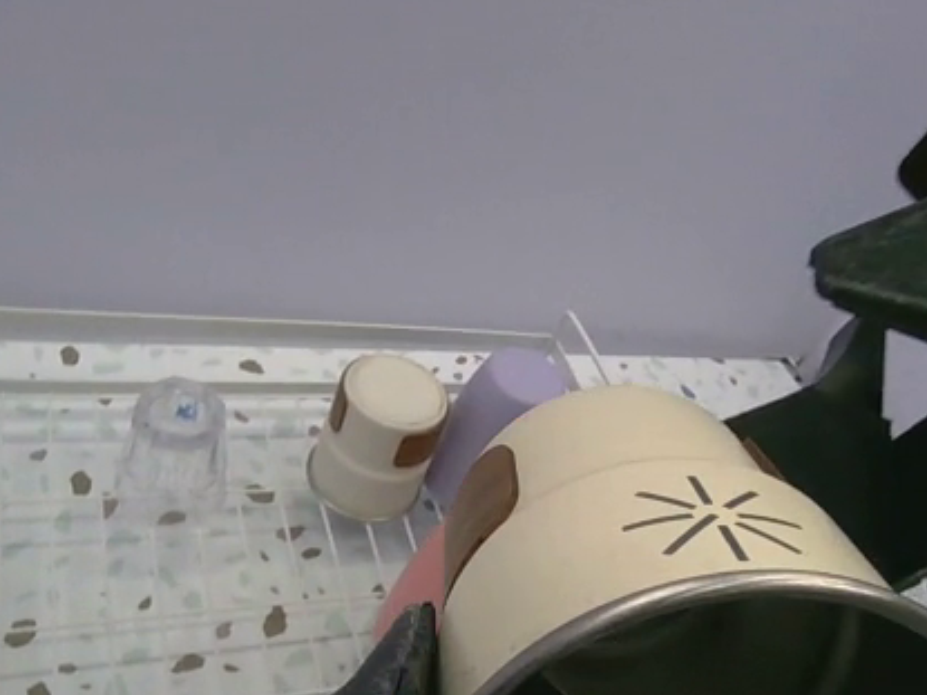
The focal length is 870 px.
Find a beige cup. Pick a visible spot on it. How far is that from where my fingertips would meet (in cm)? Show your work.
Where the fingertips would meet: pixel (464, 622), depth: about 14.8 cm
Beige cup: pixel (371, 454), depth: about 52.3 cm
Forward = object depth - fingertip depth = 52.3 - 14.8 = 37.5 cm
Right of the fingertips: about -7.6 cm
Down from the fingertips: about -3.9 cm
Total distance = sqrt(forward^2 + right^2 + down^2) = sqrt(37.5^2 + (-7.6)^2 + (-3.9)^2) = 38.5 cm
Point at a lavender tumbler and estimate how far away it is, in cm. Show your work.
Location: (514, 381)
Edge pixels: (428, 471), (546, 355)
Apparent size = sqrt((546 - 428)^2 + (471 - 355)^2) = 165 px
Real size: about 11.1 cm
Depth = focal length * real size / apparent size = 870 * 11.1 / 165 = 58.5 cm
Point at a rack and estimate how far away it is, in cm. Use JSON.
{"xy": [92, 651], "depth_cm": 49.1}
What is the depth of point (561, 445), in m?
0.143
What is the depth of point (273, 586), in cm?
56.1
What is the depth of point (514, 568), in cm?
11.5
